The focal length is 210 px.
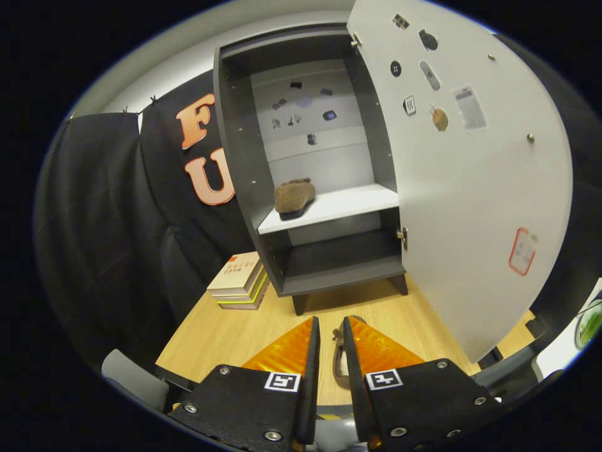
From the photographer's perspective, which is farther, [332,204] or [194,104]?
[194,104]

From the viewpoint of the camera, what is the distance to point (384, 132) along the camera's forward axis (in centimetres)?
42.6

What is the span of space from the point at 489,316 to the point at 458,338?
0.11 meters

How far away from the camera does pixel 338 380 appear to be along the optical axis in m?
0.29

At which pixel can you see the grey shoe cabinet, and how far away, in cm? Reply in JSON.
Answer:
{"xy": [246, 163], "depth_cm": 46.4}

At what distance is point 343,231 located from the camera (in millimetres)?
722

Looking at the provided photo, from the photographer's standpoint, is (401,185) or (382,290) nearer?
(401,185)

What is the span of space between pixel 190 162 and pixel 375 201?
3.033 feet

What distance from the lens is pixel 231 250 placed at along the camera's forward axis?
41.22 inches

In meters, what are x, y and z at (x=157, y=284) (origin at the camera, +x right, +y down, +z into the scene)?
(-0.814, 0.353, 0.895)

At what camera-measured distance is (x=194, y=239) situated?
1.04m

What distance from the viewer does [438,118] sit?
0.590ft

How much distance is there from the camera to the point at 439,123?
0.18 metres

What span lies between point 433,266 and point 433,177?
0.18m

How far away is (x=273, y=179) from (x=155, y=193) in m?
0.79

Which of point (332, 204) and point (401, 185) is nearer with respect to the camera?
point (401, 185)

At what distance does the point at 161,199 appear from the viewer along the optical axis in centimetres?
95.7

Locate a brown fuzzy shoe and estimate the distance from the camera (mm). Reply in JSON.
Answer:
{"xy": [294, 198], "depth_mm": 433}

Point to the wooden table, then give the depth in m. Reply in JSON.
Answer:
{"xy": [214, 333], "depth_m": 0.533}

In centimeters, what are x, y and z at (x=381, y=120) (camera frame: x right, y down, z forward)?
(18.5, -29.7, 41.0)
